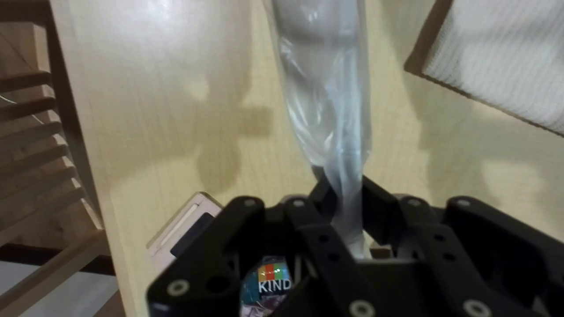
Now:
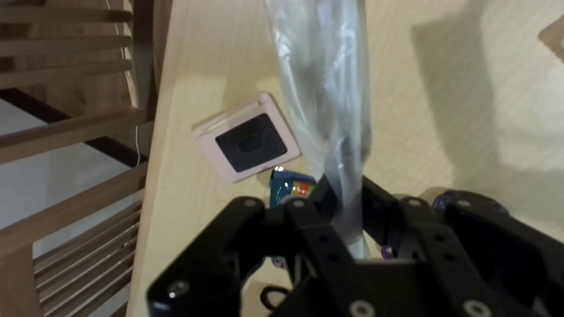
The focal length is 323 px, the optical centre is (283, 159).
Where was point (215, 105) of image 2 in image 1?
[159, 219]
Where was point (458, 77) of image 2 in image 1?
hidden
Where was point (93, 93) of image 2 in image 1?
[66, 217]
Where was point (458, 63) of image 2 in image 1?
hidden
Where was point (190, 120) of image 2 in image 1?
[142, 240]
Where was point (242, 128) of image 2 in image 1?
[191, 233]
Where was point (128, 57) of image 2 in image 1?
[78, 185]
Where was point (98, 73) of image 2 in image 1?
[51, 214]
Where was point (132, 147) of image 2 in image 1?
hidden
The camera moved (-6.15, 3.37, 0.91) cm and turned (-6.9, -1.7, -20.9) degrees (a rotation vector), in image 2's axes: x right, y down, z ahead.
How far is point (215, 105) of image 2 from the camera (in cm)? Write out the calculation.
In image 1: (159, 219)
Lens distortion: small
With the camera's turn undone = (159, 219) rotated by (6.9, 1.7, 20.9) degrees = (164, 135)
Parallax in x = 164 − 215 = -51 px
Pixels from centre = 164 − 283 = -119 px
Depth = (focal length × move right − pixels from centre × move ahead) ÷ parallax = (323 × (-6.15) − (-119) × 0.91) ÷ (-51) = (-1986.45 − (-108.29)) ÷ (-51) = -1878.16 ÷ (-51) = 36.8 cm
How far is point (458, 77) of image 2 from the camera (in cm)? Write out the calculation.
In image 1: hidden, so can't triangulate
Estimated depth ≈ 28.3 cm
